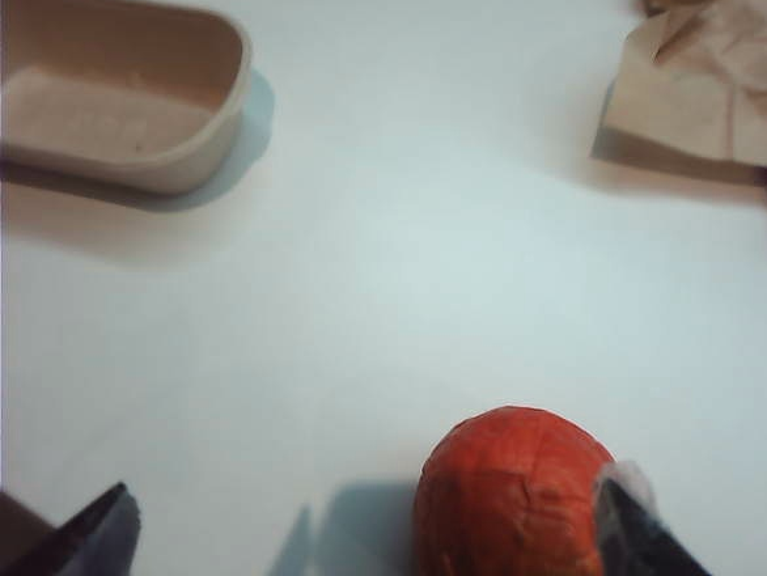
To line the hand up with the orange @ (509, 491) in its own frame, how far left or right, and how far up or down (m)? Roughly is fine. 0.03 m to the right and 0.07 m down.
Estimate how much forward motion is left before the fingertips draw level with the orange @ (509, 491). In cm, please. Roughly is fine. Approximately 6 cm.
